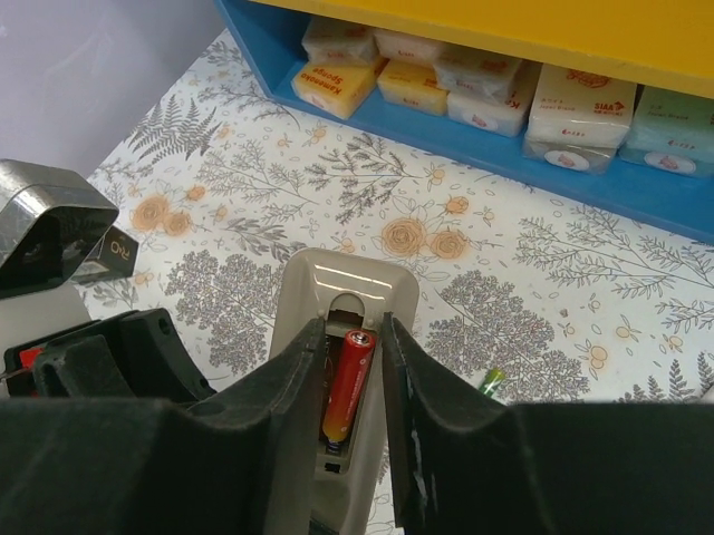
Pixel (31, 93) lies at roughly 46.5 cm from the camera.
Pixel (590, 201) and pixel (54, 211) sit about 36.4 cm from each other.
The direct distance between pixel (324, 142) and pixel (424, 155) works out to 10.8 cm.
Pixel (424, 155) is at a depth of 41.9 cm.
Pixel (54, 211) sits 13.5 cm from the camera.
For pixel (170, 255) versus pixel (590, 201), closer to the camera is pixel (590, 201).
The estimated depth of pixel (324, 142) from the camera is 45.5 cm.
